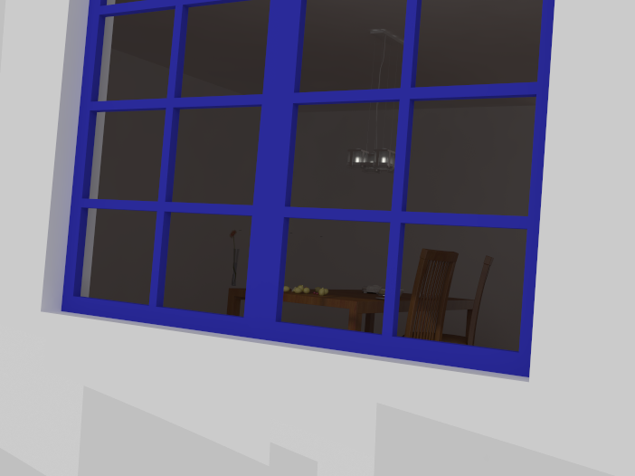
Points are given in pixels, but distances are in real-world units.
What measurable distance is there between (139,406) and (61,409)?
0.35m

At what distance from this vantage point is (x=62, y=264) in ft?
9.31

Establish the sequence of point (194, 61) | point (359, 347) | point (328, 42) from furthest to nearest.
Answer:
1. point (194, 61)
2. point (328, 42)
3. point (359, 347)

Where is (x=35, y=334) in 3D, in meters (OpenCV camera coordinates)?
(-0.95, 0.32, 2.78)

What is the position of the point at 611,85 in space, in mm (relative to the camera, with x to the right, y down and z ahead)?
(668, -347, 1787)

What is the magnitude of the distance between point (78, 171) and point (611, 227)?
185 cm

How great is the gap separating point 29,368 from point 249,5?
299 centimetres

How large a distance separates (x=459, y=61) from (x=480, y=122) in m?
1.65

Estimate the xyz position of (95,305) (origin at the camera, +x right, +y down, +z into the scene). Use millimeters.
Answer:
(-744, 226, 2749)

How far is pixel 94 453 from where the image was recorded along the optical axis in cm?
259

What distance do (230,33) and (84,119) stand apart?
3.08 m

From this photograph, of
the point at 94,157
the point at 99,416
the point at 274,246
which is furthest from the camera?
the point at 94,157

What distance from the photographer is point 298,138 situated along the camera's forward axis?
8.59m

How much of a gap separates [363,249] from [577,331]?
20.6 ft

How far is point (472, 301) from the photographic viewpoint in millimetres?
5855

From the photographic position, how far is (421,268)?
4.54 metres

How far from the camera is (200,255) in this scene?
7.50 metres

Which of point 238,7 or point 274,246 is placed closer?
point 274,246

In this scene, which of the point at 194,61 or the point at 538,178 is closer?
the point at 538,178

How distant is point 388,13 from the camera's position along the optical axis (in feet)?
16.1

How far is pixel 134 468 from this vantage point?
8.19 feet

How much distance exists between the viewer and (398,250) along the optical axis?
84.6 inches

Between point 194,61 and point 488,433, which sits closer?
point 488,433
